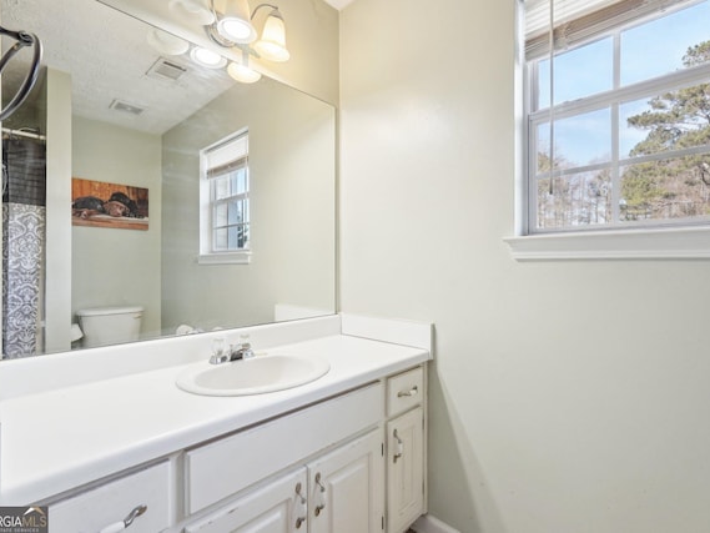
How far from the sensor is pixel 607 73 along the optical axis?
1154mm

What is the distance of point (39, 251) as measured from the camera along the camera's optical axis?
3.73 ft

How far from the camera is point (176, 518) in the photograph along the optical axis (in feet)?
2.66

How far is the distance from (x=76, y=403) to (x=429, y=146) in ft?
4.81

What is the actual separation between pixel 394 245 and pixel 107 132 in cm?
115

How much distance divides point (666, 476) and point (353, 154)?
1693 mm

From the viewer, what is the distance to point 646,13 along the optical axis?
3.52 ft

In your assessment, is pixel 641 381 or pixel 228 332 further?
pixel 228 332

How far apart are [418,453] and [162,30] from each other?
6.23 feet

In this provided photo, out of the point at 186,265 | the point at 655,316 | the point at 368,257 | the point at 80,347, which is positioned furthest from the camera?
the point at 368,257

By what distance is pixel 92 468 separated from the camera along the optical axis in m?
0.69

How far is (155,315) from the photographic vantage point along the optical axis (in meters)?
1.35

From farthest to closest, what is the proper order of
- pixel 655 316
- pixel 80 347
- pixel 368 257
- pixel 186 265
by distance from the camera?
pixel 368 257, pixel 186 265, pixel 80 347, pixel 655 316

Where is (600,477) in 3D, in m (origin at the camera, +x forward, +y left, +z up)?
(1.09, -0.77, -0.66)

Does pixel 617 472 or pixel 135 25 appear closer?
pixel 617 472

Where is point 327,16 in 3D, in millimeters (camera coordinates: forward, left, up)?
(1856, 138, 1289)

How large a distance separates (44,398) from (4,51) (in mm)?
1005

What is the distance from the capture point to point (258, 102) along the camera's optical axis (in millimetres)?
1664

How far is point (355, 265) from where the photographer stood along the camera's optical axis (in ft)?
6.00

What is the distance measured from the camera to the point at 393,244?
1.64m

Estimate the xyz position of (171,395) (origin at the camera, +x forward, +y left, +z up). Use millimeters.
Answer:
(1027, 513, -361)

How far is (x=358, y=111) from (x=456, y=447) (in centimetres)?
161

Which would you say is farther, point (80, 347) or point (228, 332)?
point (228, 332)
